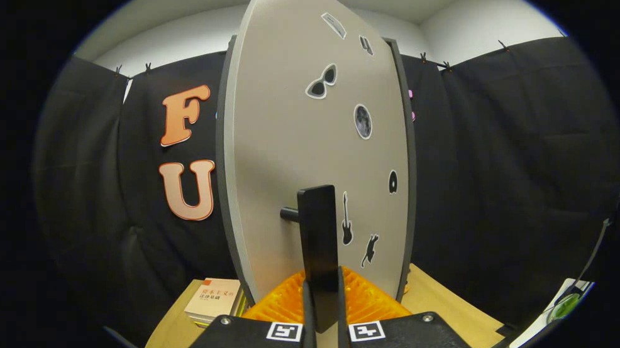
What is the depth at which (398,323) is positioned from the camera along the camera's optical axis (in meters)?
0.057

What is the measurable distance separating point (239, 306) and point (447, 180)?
1119 mm

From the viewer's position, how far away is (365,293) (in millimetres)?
97

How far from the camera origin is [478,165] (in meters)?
0.790

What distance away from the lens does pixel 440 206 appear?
2.971 feet

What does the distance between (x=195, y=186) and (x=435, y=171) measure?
112.2 cm

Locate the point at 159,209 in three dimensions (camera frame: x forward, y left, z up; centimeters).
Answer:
(75.6, 70.4, -17.5)

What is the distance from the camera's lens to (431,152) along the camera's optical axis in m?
0.906

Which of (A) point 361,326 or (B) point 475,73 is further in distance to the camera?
(B) point 475,73

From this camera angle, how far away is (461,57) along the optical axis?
0.811m

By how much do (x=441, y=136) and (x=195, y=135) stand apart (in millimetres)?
1171

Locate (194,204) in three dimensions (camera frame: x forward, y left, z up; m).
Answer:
(0.772, 0.494, -0.141)

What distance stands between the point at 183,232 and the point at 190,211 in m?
0.127

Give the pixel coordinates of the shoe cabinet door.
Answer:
(305, 156)

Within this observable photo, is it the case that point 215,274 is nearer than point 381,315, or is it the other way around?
point 381,315

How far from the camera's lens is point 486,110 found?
2.300 ft

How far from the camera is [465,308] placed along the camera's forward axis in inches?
14.69

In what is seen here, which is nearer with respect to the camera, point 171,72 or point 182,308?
point 182,308
